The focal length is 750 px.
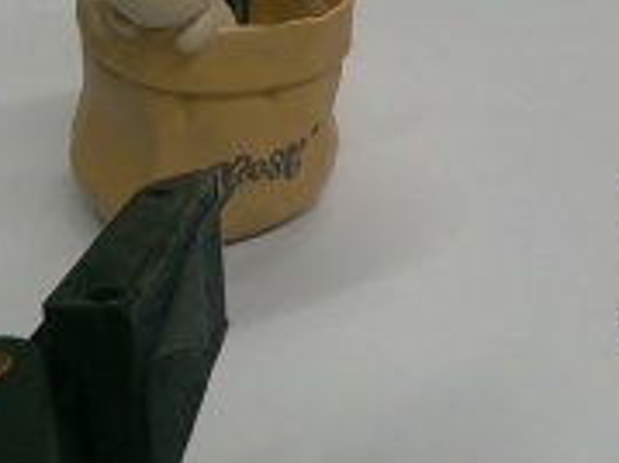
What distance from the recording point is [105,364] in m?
0.073

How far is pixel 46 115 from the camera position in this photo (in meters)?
0.281

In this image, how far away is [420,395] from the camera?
21.1 centimetres

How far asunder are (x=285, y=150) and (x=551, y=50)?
203 mm

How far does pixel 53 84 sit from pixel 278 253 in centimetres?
12.2

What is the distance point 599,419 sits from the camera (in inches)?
8.29

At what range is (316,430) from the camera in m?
0.199

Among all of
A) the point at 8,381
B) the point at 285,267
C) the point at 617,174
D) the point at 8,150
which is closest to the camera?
the point at 8,381

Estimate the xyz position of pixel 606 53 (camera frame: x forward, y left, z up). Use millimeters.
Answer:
(371, -152, 91)

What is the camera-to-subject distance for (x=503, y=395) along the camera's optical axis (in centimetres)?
21.3

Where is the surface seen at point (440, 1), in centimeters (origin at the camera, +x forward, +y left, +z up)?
(39.1, -7.0, 12.3)

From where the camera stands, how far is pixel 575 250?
261 millimetres

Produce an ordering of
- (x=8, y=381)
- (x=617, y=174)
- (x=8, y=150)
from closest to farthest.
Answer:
(x=8, y=381) < (x=8, y=150) < (x=617, y=174)

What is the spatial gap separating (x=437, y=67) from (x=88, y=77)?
17.7cm

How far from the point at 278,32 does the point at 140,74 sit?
0.123ft

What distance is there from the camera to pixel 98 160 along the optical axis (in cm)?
22.4

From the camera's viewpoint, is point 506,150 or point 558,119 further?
point 558,119

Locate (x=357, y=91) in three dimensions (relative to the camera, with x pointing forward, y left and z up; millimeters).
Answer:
(318, -21, 60)

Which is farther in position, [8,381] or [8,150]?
[8,150]

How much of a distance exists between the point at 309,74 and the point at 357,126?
9.2 cm

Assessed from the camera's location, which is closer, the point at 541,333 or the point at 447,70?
the point at 541,333

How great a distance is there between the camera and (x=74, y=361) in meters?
0.073

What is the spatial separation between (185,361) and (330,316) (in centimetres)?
14.4
